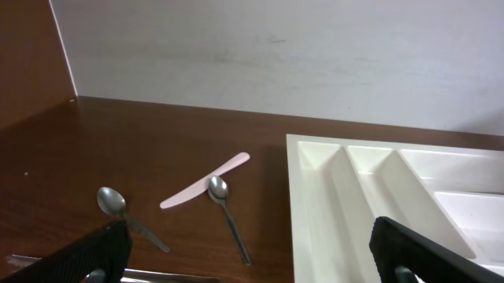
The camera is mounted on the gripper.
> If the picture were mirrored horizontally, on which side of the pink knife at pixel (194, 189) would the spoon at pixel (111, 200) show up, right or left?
right
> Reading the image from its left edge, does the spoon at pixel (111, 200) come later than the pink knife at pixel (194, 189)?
no
